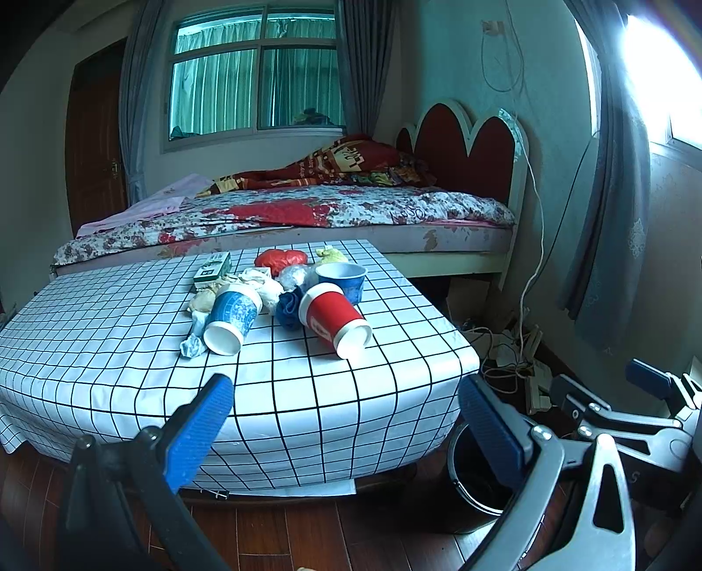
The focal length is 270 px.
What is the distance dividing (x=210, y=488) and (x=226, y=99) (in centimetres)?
247.7

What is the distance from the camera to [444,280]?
3.759 ft

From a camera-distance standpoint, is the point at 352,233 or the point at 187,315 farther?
the point at 352,233

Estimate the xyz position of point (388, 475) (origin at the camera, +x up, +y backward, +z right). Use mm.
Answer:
(-370, -471, 96)

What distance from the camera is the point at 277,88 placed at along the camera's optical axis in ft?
5.663

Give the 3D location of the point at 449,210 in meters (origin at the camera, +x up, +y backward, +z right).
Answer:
(0.322, -0.883, 0.387)

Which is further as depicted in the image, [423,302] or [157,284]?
[157,284]

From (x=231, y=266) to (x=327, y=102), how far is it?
2.153 metres

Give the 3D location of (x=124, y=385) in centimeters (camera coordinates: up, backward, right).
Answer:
(-11.2, -24.9, -28.3)

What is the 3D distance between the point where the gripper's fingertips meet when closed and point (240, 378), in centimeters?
20.7

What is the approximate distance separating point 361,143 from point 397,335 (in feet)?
5.295

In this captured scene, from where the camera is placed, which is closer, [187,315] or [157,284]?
[187,315]

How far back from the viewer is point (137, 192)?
157.1cm

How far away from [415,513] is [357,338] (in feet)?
1.617

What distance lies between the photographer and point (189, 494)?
377 mm

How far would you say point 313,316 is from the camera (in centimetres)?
32.6

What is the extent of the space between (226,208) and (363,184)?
0.921 metres

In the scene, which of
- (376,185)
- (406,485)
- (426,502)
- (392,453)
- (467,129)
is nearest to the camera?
(392,453)

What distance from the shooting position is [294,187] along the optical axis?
1337 millimetres

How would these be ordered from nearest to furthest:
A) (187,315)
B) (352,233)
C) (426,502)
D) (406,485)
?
(187,315) → (426,502) → (406,485) → (352,233)

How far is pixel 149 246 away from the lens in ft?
2.189

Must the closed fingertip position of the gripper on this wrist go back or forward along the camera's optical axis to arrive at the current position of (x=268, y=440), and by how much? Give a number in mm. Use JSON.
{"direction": "forward", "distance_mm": 141}

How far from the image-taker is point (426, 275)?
0.964 metres

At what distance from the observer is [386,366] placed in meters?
0.306

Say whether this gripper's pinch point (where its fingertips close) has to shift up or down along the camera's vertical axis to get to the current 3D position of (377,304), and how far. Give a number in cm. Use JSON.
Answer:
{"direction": "up", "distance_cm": 2.7}

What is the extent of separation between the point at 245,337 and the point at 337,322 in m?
0.124

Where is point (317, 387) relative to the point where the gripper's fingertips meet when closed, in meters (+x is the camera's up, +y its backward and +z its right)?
(-0.061, -0.152, -0.027)
